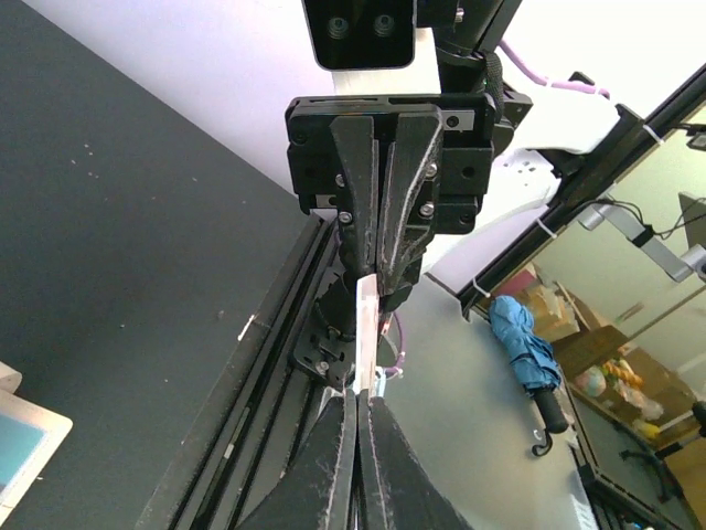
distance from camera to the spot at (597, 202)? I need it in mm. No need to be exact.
Looks like 704 millimetres.
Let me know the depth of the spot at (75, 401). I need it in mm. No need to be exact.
Its depth is about 298 millimetres.
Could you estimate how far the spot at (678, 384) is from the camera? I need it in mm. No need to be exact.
The depth is 3177 millimetres.
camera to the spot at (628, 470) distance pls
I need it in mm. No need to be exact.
Maybe 2675 millimetres.
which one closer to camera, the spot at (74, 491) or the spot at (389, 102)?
the spot at (389, 102)
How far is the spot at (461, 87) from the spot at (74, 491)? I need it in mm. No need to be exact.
It's about 352 millimetres.
